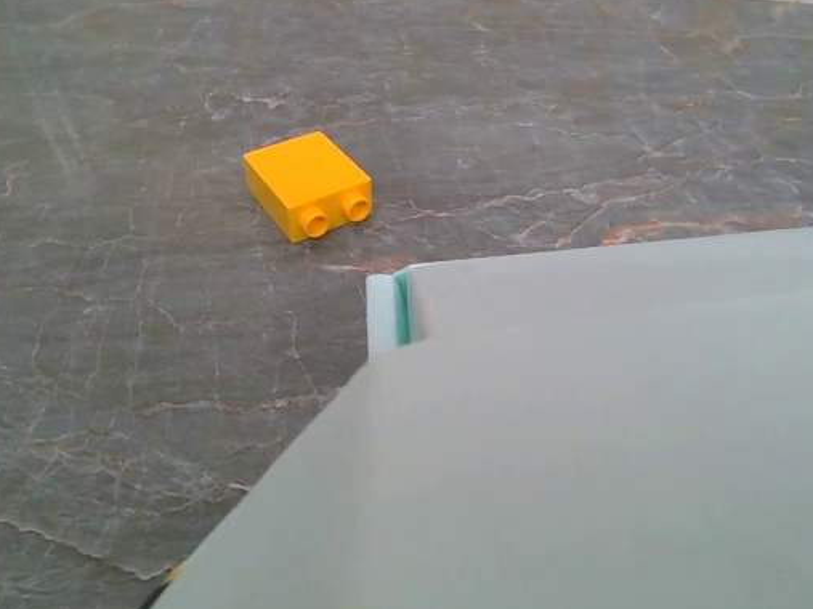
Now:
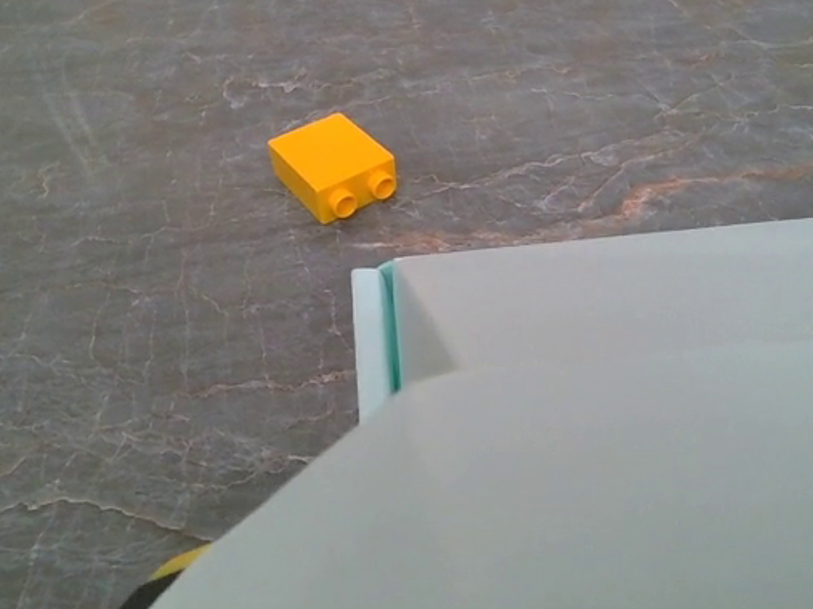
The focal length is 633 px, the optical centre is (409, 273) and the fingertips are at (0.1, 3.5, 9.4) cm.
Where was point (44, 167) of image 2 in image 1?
[10, 165]
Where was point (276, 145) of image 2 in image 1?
[252, 159]
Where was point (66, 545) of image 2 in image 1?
out of view
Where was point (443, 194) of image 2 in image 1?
[419, 221]
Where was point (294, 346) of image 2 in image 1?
[248, 367]
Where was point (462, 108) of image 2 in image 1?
[446, 136]
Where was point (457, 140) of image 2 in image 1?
[438, 167]
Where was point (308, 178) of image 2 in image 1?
[281, 195]
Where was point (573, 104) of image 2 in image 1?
[558, 141]
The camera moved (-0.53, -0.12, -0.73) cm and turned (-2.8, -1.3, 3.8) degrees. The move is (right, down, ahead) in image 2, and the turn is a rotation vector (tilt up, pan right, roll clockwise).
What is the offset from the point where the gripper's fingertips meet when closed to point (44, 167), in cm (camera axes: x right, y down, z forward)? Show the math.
Match in image 1: (10, 165)
Lens distortion: small
Without the rotation = (10, 165) rotated by (2.8, 1.3, -3.8) degrees = (19, 161)
Disparity in x = 19 - 44 = -25 px
Pixels from centre = 19 - 409 = -390 px
Depth = (focal length · move right - pixels from centre · move ahead) / disparity = (633 · (-0.53) - (-390) · (-0.73)) / (-25) = (-335.49 - 284.7) / (-25) = -620.19 / (-25) = 24.8 cm
Right of the camera ≈ -14.5 cm
Down from the camera ≈ -4.2 cm
Offset = (right, down, depth) - fingertips = (-14.5, -4.2, 24.8) - (0.1, 3.5, 9.4) = (-14.6, -7.7, 15.4) cm
Between the fingers? no
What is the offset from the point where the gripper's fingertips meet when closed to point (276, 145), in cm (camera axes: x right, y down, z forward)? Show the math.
Match in image 1: (252, 159)
Lens distortion: small
Without the rotation = (252, 159) rotated by (2.8, 1.3, -3.8) degrees = (257, 138)
Disparity in x = 257 - 276 = -19 px
Pixels from centre = 257 - 409 = -152 px
Depth = (focal length · move right - pixels from centre · move ahead) / disparity = (633 · (-0.53) - (-152) · (-0.73)) / (-19) = (-335.49 - 110.96) / (-19) = -446.45 / (-19) = 23.5 cm
Right of the camera = (x - centre x) · depth / focal length = (276 - 409) · 23.5 / 633 = -4.9 cm
Down from the camera = (y - centre y) · depth / focal length = (145 - 273) · 23.5 / 633 = -4.8 cm
Offset = (right, down, depth) - fingertips = (-4.9, -4.8, 23.5) - (0.1, 3.5, 9.4) = (-5.0, -8.3, 14.1) cm
Between the fingers? no
